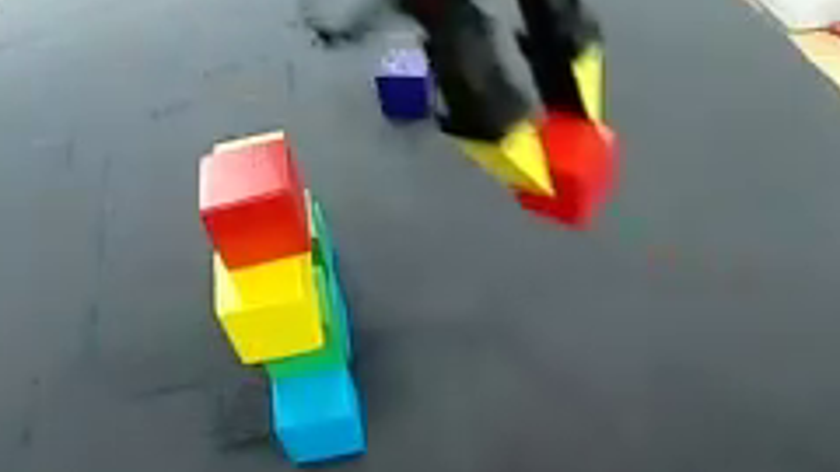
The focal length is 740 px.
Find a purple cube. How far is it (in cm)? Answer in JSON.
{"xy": [407, 89], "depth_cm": 42.2}
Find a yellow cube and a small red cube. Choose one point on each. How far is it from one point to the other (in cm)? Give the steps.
Yellow cube: at (267, 305), depth ≈ 24.4 cm
Small red cube: at (579, 148), depth ≈ 26.5 cm
Difference in the image plane ≈ 12.7 cm
Depth difference = 26.5 - 24.4 = 2.1 cm
Distance = √(difference in the image plane² + depth difference²) = √(12.7² + 2.1²) = 12.9 cm
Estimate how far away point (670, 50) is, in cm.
43.9
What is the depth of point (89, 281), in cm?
39.8
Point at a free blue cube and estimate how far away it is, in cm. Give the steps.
Position in the image: (316, 403)
Opposite edges: (273, 424), (359, 409)
Size in the image = √((359 - 273)² + (424 - 409)²) = 87 px
Real size ≈ 3.4 cm
Distance from the camera = focal length · real size / size in the image = 740 · 3.4 / 87 = 28.9 cm
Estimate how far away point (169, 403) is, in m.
0.331
